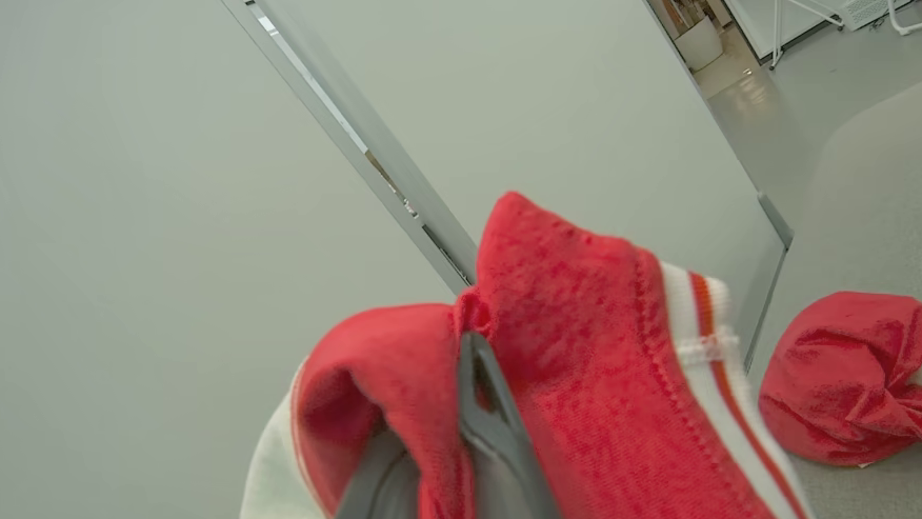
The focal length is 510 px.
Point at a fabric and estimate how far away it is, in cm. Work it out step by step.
Location: (846, 412)
Endpoints: (844, 292), (876, 460)
Apparent span = √((876 - 844)² + (460 - 292)²) = 171 px
Physical span ≈ 14.7 cm
Distance = focal length · physical span / apparent span = 510 · 14.7 / 171 = 43.8 cm
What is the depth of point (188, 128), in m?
0.543
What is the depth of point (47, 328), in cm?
43.0
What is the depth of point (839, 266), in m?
0.663
